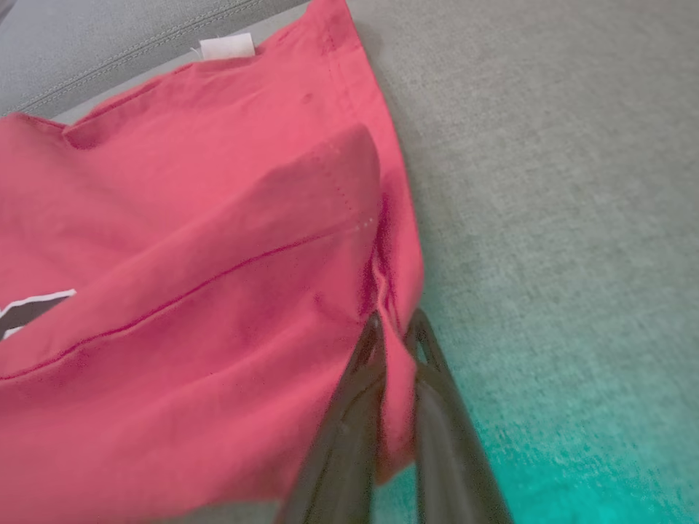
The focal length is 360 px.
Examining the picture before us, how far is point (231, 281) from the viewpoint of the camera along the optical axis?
10.7 centimetres

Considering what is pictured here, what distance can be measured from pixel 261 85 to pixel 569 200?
5.74 inches

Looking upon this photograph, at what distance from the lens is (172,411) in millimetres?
103

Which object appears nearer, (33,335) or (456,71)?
(33,335)

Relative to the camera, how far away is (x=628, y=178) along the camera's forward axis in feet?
0.344

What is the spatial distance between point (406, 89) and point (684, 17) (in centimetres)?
12.0

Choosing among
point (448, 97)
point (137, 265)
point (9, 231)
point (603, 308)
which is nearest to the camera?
point (603, 308)

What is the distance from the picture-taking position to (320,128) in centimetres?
14.9

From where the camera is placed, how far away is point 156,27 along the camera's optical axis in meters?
0.410

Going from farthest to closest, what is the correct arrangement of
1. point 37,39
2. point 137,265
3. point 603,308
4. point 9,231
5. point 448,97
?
1. point 37,39
2. point 9,231
3. point 448,97
4. point 137,265
5. point 603,308

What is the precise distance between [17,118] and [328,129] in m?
0.171

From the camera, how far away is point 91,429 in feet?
0.370

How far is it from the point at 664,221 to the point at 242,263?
0.403 ft

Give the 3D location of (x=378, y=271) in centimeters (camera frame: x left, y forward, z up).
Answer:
(-0.9, 10.5, -0.3)

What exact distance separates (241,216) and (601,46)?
0.511ft

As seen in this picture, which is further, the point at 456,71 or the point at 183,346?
the point at 456,71

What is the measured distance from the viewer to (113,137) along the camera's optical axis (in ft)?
0.650

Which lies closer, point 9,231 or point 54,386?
point 54,386

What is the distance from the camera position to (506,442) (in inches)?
3.16

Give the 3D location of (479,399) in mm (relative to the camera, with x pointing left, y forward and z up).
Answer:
(-33, 87, -36)

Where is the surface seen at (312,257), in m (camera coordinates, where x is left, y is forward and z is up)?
(0.010, 0.105, 0.001)

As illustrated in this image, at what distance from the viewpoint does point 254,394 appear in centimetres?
10.0

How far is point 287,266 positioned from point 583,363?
0.084 meters
